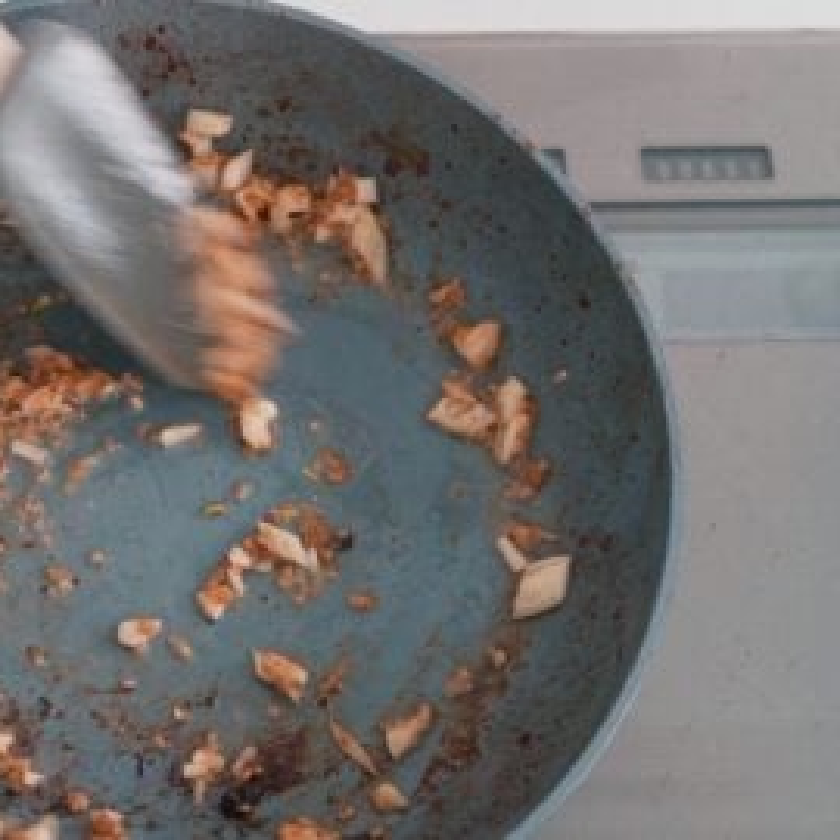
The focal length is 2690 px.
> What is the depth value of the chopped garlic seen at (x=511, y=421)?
~67.4 cm.
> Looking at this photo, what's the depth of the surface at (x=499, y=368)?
~68.3 cm.
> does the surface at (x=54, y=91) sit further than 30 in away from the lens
Nope.
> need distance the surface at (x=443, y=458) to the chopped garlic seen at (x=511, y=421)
~2.0 cm.
